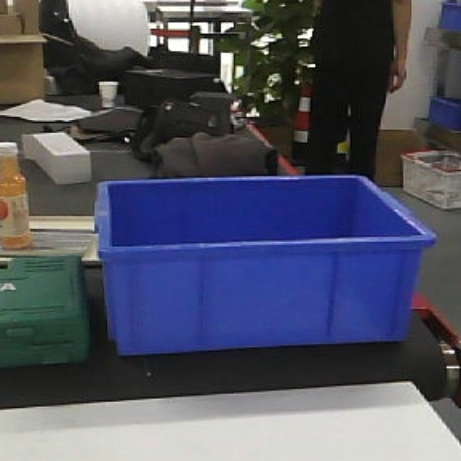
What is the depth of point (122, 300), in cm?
111.2
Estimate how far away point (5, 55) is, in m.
2.911
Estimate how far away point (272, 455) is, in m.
1.001
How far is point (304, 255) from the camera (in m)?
1.101
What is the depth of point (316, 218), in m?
1.424
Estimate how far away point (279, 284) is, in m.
1.122
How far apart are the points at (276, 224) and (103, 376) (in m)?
0.476
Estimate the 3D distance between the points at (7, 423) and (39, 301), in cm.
19.2
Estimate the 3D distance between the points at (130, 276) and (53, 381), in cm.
18.6
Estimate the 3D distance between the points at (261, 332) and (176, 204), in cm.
34.5
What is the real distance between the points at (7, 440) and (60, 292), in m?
0.260
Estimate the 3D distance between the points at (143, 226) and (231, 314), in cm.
33.8
